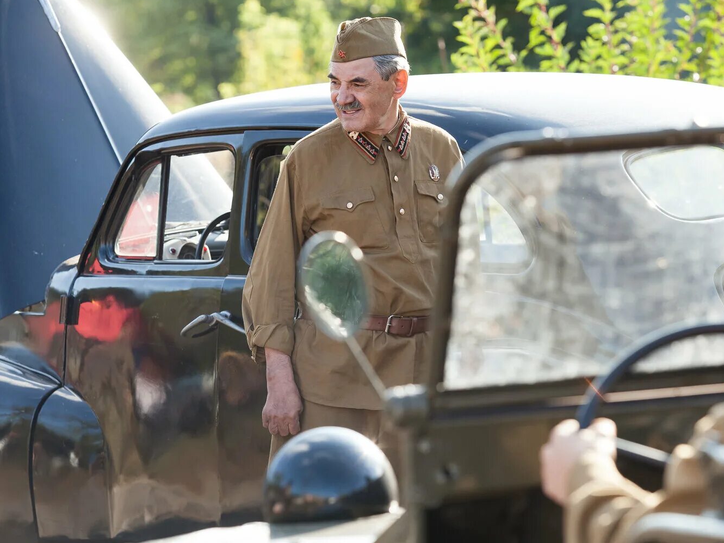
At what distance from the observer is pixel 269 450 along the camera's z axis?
175 inches

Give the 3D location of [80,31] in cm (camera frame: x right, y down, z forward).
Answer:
(-123, -105, 594)

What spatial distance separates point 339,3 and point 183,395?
61.8 ft

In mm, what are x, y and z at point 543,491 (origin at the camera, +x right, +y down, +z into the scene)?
(327, 397, 2449)

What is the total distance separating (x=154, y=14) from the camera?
3320cm

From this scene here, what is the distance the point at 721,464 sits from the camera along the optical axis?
1580 millimetres

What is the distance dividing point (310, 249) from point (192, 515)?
264cm

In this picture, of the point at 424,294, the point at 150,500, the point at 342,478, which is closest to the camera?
the point at 342,478

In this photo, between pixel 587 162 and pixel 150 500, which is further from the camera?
pixel 150 500

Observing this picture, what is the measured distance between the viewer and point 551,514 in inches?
98.3

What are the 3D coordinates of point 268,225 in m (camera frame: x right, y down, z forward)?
(-0.27, -0.14, 3.99)

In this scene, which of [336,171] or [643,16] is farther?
[643,16]

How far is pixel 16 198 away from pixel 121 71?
0.89 m

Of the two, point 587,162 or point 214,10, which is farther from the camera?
point 214,10

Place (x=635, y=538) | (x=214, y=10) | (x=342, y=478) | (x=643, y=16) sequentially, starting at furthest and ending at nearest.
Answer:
(x=214, y=10), (x=643, y=16), (x=342, y=478), (x=635, y=538)

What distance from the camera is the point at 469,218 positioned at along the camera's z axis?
225cm

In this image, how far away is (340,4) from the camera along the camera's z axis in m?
22.5

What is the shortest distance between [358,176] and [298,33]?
627 inches

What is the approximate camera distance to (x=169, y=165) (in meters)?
4.98

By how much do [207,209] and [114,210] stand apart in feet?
1.13

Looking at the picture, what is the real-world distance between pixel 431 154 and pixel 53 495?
1904 mm

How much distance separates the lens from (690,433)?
2.47 meters

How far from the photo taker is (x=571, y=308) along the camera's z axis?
7.47 ft
